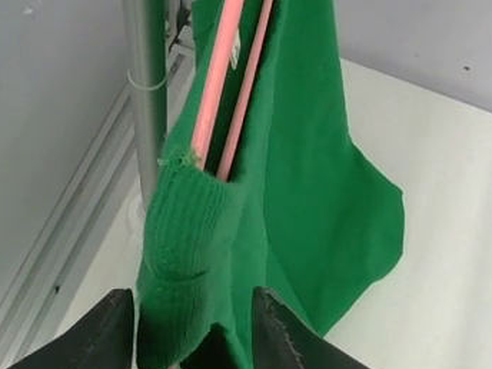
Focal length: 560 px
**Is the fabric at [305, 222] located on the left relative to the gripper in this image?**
no

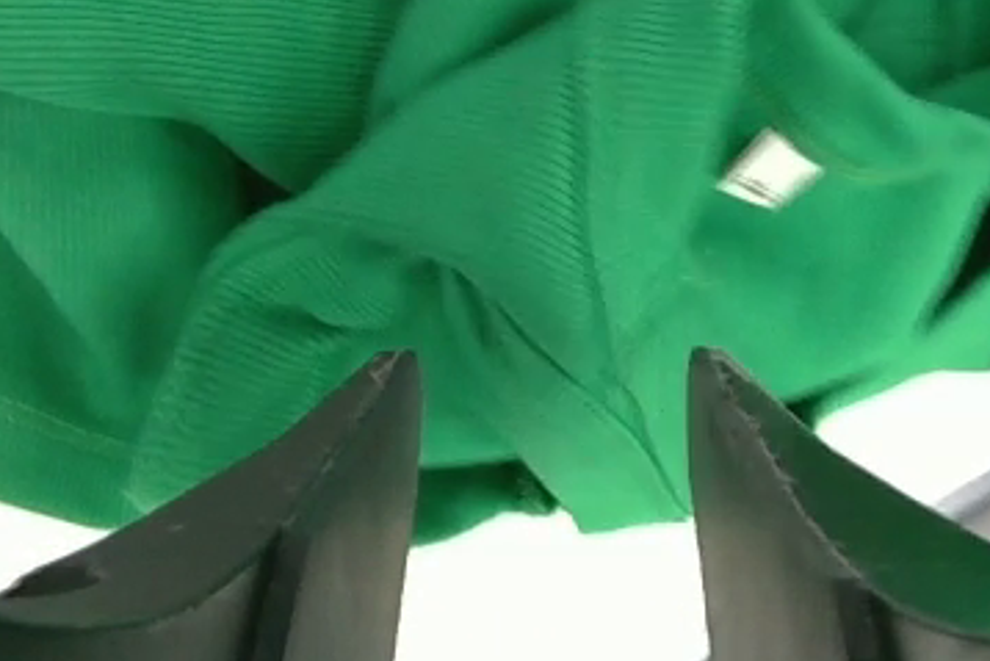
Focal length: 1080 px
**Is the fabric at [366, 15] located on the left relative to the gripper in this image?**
yes

